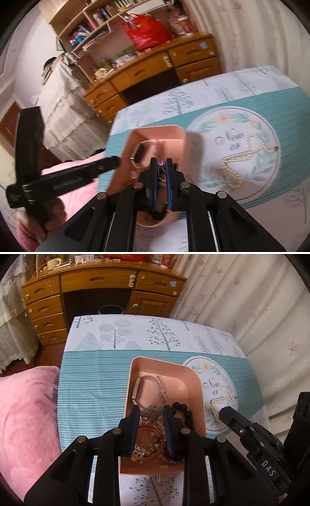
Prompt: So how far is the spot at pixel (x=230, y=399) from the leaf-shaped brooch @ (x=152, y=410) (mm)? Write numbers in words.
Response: Two hundred thirty-one millimetres.

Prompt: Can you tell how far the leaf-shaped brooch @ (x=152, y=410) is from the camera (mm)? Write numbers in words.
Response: One hundred ninety-one millimetres.

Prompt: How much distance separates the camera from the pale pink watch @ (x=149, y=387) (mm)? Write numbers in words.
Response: Two hundred twenty millimetres.

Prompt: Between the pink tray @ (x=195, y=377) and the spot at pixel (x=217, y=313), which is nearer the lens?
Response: The pink tray @ (x=195, y=377).

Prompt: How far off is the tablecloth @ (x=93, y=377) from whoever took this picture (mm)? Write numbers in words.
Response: One hundred ninety-nine millimetres.

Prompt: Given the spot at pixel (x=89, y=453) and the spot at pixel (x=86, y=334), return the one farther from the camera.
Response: The spot at pixel (x=86, y=334).

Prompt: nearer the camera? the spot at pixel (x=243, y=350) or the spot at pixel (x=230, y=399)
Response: The spot at pixel (x=230, y=399).

